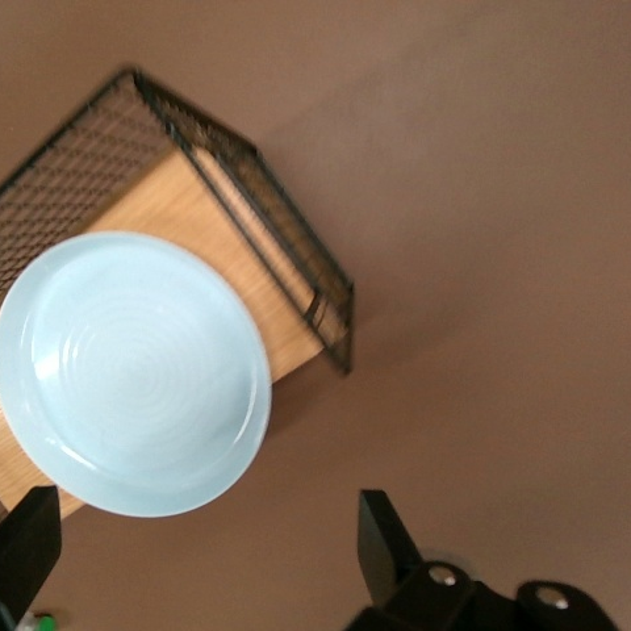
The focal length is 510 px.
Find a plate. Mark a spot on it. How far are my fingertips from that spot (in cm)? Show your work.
Where the fingertips would meet: at (214, 502), depth ≈ 16.4 cm
Plate: at (132, 373), depth ≈ 32.3 cm
Ahead = object depth − fingertip depth = 32.3 − 16.4 = 15.9 cm
Right of the fingertips ≈ -6.3 cm
Down from the fingertips ≈ -2.4 cm
Distance = √(ahead² + right² + down²) = √(15.9² + (-6.3)² + (-2.4)²) = 17.3 cm
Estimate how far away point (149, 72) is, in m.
0.450
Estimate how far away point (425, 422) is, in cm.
46.4
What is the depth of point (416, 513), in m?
0.483
